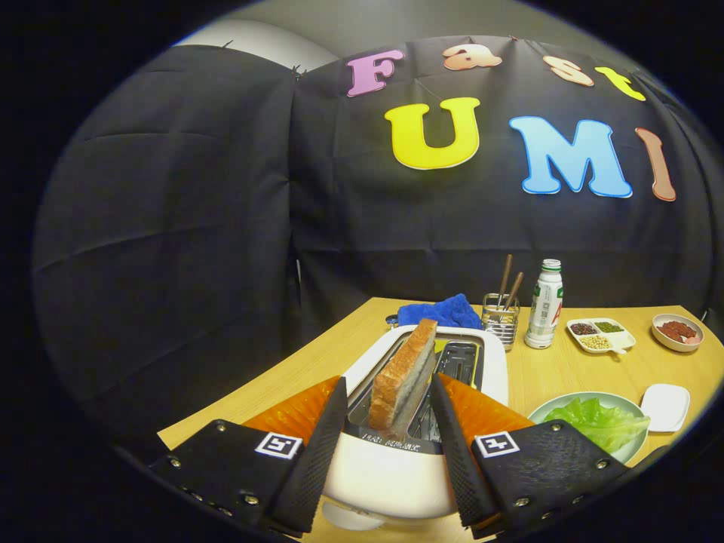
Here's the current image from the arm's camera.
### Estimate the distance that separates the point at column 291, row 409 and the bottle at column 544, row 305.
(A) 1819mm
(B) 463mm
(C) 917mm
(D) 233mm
B

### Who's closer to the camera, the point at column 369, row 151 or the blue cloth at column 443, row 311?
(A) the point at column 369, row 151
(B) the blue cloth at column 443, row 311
B

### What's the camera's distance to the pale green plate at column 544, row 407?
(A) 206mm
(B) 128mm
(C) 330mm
A

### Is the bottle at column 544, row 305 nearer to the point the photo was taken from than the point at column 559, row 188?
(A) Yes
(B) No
A

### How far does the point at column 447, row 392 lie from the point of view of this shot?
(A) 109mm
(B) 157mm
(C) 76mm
A

